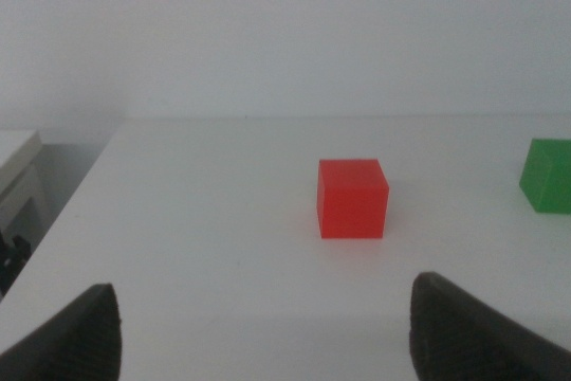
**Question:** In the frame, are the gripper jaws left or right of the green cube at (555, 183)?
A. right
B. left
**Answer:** B. left

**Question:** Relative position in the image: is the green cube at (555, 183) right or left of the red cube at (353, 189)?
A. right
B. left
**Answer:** A. right

